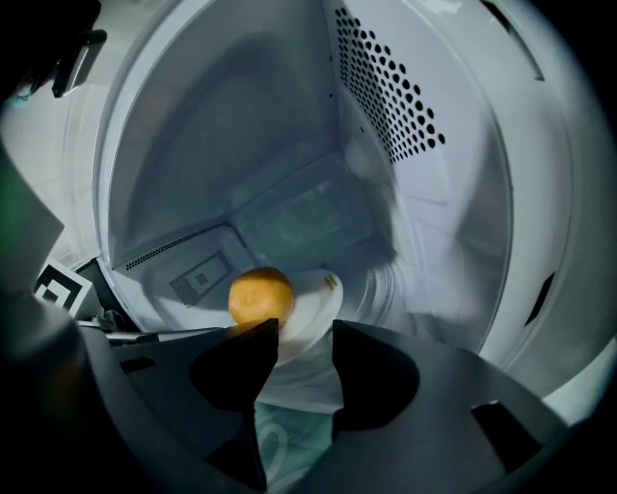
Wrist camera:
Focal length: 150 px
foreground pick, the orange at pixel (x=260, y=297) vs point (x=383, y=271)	orange at pixel (x=260, y=297)
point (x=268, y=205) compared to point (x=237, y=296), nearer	point (x=237, y=296)
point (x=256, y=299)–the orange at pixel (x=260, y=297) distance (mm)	4
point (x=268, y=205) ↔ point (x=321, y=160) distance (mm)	145
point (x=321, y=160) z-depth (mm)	247
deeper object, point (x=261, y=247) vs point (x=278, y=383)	point (x=261, y=247)
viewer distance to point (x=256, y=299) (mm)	116
